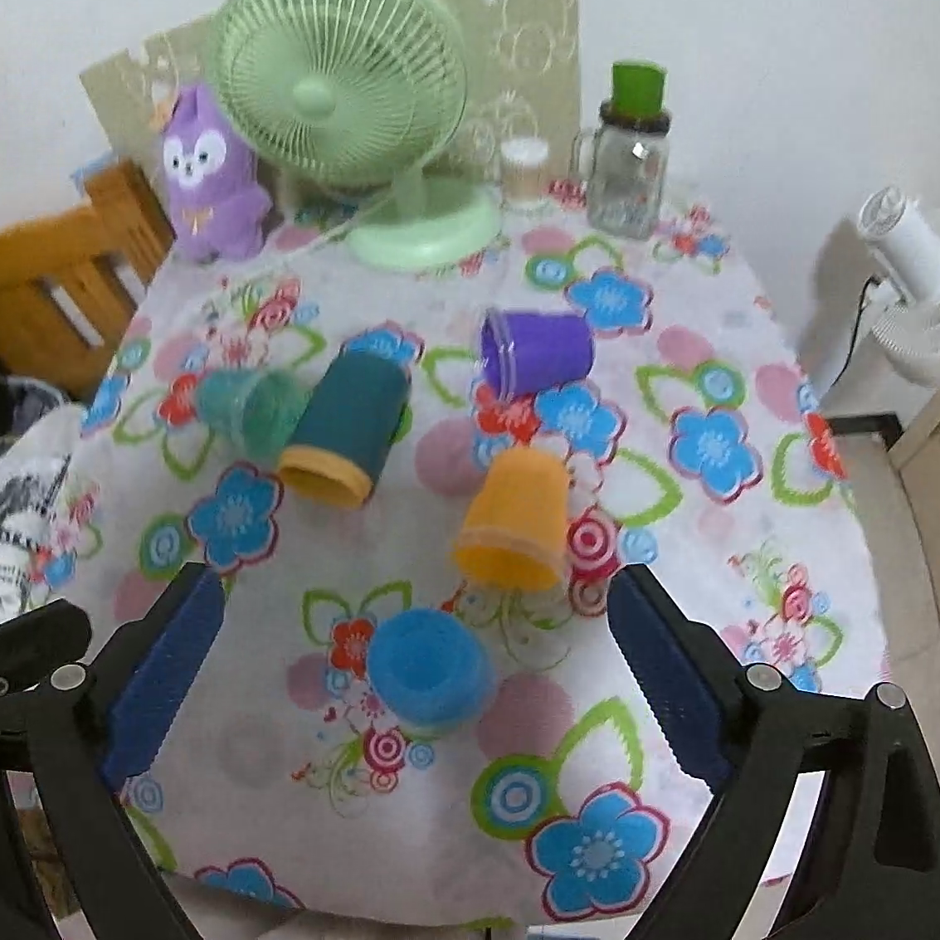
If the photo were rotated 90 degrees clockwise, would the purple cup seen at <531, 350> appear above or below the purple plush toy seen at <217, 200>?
below
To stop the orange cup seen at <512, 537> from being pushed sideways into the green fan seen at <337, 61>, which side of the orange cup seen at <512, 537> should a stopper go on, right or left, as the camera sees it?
left
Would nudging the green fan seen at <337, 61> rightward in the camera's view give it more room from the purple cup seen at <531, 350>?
no
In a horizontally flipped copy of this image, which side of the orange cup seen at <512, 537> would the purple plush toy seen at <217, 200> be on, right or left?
right
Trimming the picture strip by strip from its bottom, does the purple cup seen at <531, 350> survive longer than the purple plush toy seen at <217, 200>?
no
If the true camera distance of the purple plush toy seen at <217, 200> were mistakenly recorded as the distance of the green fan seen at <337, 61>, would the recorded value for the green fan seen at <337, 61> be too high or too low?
too high
